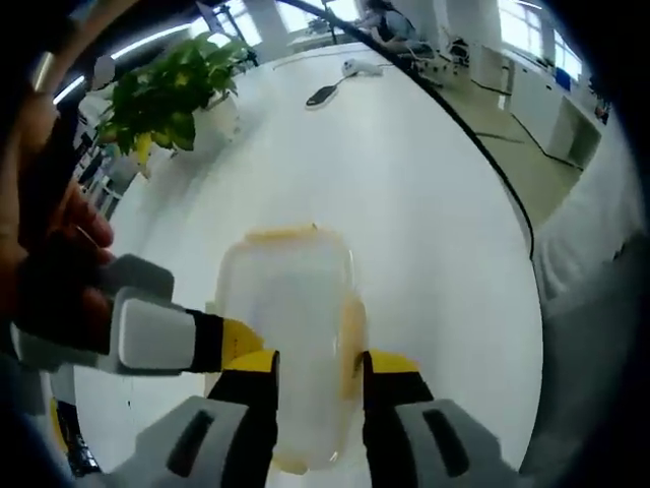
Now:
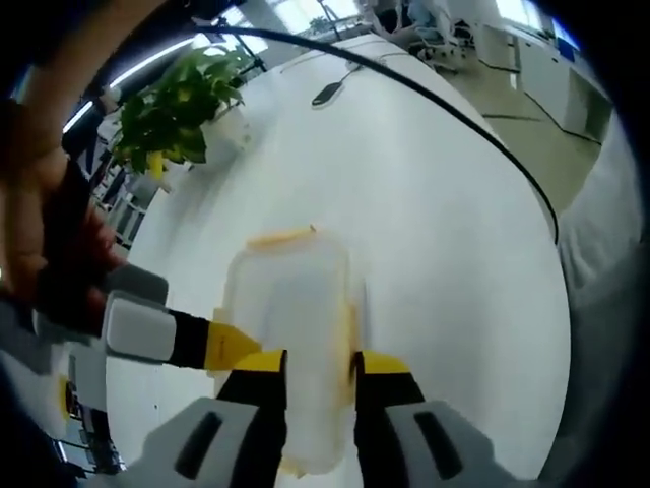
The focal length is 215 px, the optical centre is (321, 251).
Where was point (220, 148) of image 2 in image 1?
[209, 138]
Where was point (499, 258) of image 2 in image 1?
[482, 265]
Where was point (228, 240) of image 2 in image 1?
[213, 232]
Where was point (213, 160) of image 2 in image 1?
[201, 148]
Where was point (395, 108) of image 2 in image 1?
[390, 117]
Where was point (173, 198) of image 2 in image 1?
[153, 185]
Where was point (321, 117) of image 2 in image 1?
[315, 117]
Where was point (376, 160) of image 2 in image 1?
[370, 165]
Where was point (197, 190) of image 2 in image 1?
[180, 178]
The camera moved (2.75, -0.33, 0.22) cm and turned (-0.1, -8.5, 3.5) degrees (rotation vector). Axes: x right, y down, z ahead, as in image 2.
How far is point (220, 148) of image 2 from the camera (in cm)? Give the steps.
In image 1: (209, 138)
Lens distortion: too large to triangulate
Depth ≈ 40.3 cm
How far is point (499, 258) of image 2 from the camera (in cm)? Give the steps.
In image 1: (482, 265)
Lens distortion: too large to triangulate
Depth ≈ 14.7 cm
